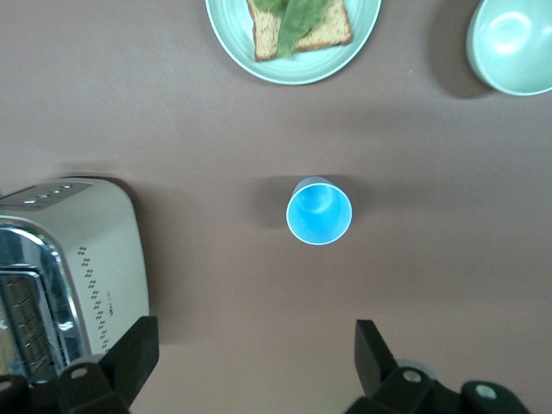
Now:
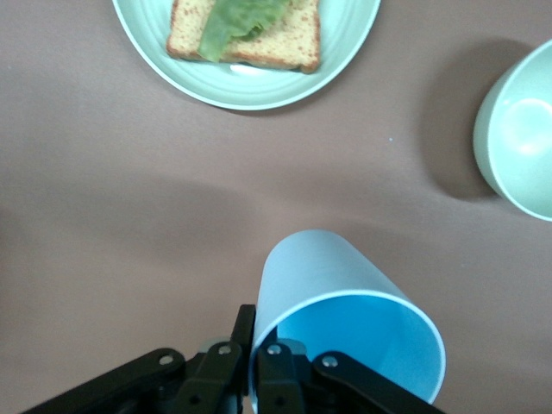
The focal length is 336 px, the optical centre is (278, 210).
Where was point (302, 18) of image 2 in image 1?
[335, 11]
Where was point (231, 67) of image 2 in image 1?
[296, 56]
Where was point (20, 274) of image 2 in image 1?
[193, 228]
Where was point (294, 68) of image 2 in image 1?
[336, 44]
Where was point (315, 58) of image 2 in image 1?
[349, 34]
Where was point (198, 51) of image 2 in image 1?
[276, 54]
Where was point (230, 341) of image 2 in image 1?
on the gripper
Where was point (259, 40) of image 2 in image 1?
[311, 34]
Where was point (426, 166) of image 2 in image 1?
[439, 83]
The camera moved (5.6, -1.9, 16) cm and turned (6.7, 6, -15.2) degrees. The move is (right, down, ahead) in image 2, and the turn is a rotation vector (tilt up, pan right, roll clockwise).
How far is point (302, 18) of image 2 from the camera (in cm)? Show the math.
Same point in image 1: (335, 11)
Lens distortion: small
With the camera's turn undone = (335, 11) rotated by (-6.7, -6, 15.2) degrees = (339, 79)
Shift in y = 79 - 18 = 61 px
Pixels from centre = 79 - 210 = -131 px
Depth = (focal length * move down - pixels from centre * move ahead) / shift = (336 * (-1.9) - (-131) * 16) / 61 = (-638.4 - (-2096)) / 61 = 1457.6 / 61 = 23.9 cm
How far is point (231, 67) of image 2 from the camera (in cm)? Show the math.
Same point in image 1: (296, 56)
Lens distortion: small
With the camera's turn undone = (296, 56) rotated by (-6.7, -6, 15.2) degrees = (294, 107)
Shift in x = 294 - 231 = 63 px
Pixels from centre = 294 - 278 = 16 px
Depth = (focal length * move right - pixels from centre * move ahead) / shift = (336 * 5.6 - 16 * 16) / 63 = (1881.6 - 256) / 63 = 1625.6 / 63 = 25.8 cm
